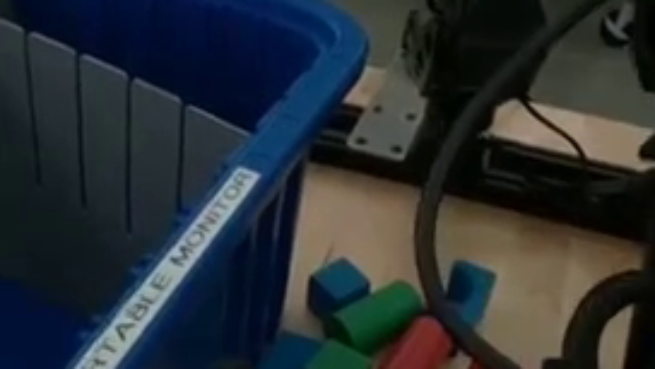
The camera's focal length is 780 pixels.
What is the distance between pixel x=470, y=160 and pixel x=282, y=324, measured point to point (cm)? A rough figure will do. Approximately 23 cm.
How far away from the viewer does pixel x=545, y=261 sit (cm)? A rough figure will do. It's about 59 cm away.
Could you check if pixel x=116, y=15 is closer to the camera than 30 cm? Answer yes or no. no
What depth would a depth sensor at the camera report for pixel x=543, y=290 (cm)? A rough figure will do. Depth: 56 cm.
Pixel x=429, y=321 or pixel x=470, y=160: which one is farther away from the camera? Farther: pixel x=470, y=160
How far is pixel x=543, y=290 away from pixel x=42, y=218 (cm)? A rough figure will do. Around 34 cm.
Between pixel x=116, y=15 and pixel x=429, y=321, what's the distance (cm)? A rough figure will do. Roughly 26 cm.
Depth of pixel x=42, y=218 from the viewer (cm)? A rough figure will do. 45 cm or so.
